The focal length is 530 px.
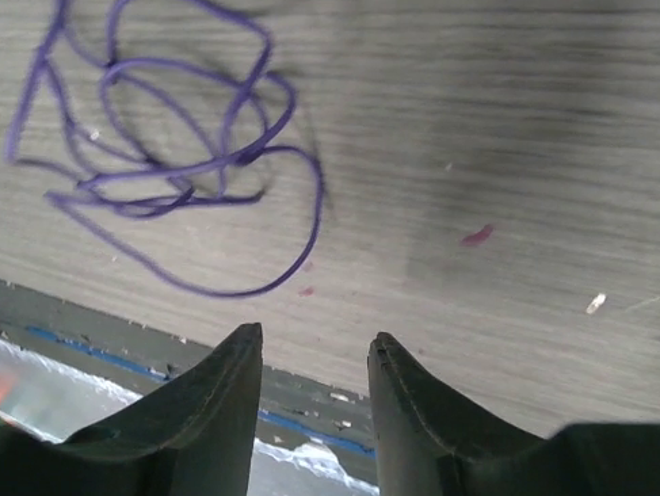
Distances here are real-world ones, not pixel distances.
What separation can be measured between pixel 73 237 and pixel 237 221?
0.346 ft

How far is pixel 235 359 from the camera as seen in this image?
0.112m

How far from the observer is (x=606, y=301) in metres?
0.134

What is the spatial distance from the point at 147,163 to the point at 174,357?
0.515 feet

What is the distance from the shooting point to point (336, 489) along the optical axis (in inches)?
13.83

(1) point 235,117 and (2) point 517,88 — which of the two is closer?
(2) point 517,88

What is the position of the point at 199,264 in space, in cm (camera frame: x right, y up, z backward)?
(-5.1, -0.7, -20.7)

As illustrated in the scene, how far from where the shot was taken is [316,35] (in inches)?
4.48

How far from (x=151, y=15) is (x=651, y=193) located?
118mm

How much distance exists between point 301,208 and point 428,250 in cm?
3.9

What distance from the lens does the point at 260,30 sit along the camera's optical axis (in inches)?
4.65

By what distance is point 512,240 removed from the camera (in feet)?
0.435

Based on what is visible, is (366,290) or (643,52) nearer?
(643,52)

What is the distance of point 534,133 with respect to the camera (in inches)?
4.30

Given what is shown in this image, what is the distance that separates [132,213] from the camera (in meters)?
0.199

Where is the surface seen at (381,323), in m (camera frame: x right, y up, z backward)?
(0.018, -0.026, -0.184)

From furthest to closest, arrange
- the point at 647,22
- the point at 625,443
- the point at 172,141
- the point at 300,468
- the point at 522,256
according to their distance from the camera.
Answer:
1. the point at 300,468
2. the point at 172,141
3. the point at 522,256
4. the point at 647,22
5. the point at 625,443

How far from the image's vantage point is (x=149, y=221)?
7.83 inches

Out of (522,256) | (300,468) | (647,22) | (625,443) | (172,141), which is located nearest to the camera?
(625,443)

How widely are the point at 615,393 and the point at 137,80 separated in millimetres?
166

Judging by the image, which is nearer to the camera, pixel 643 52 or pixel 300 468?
pixel 643 52

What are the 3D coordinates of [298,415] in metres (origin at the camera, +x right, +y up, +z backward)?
(-0.017, -0.091, -0.283)

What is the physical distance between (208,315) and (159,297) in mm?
27
